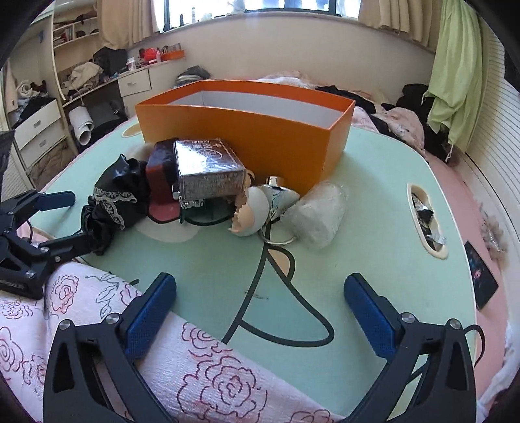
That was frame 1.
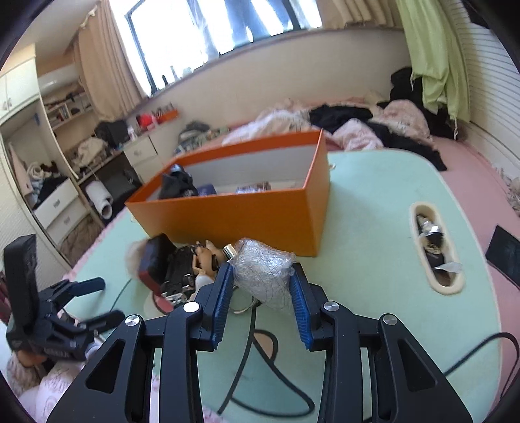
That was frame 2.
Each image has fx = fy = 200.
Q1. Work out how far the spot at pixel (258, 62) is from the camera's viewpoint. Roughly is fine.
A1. 103 cm

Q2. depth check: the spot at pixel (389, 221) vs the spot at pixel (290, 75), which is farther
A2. the spot at pixel (290, 75)

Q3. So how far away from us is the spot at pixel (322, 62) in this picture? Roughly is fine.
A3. 93 cm

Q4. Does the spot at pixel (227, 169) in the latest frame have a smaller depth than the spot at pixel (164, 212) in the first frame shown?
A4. nope

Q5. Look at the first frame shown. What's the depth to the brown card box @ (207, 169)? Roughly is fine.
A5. 12 cm

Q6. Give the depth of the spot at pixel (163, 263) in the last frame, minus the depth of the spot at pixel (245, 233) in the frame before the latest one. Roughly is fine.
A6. 4 cm

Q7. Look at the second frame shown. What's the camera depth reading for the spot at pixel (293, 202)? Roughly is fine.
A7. 14 cm

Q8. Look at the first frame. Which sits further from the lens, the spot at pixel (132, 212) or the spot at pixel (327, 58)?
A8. the spot at pixel (327, 58)

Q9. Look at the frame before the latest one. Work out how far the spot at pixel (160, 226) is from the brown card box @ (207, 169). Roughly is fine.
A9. 7 cm

